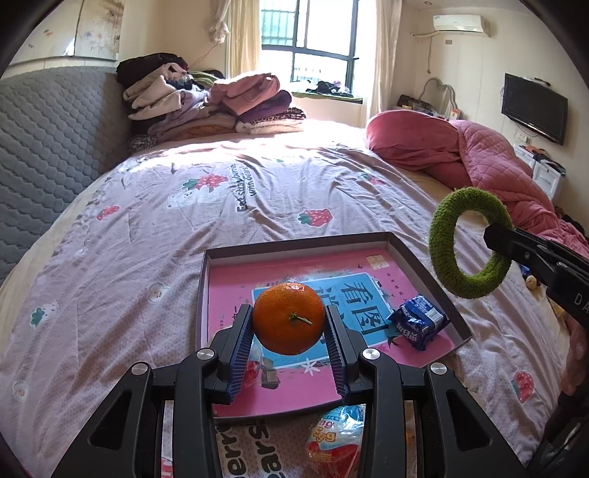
position of the blue snack packet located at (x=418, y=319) wrt camera, x right, y down, z forward, units cm? (14.5, 7.6, 22.3)
